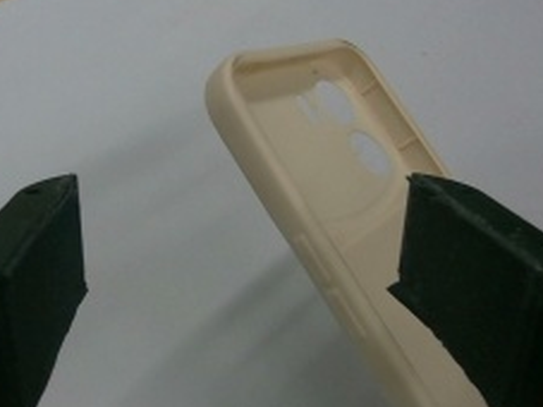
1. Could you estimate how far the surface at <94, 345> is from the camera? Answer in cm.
Close to 20.8 cm.
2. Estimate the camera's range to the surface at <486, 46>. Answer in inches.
Looks like 14.8 in.
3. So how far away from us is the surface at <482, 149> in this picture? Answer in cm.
It's roughly 31.8 cm from the lens.
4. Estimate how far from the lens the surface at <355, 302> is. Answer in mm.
Estimated at 138 mm.
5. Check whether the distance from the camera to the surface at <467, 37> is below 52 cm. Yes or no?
yes
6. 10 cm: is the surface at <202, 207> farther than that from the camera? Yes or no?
yes
